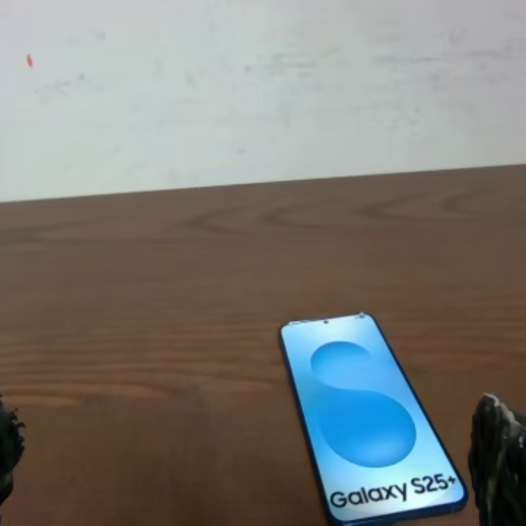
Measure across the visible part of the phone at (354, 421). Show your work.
True size ≈ 7.5 cm
Edge pixels: (306, 435), (420, 404)
Size in pixels = √((420 - 306)² + (435 - 404)²) = 118 px
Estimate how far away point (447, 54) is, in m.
0.553
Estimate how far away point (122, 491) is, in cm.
26.6
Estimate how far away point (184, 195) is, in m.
0.604
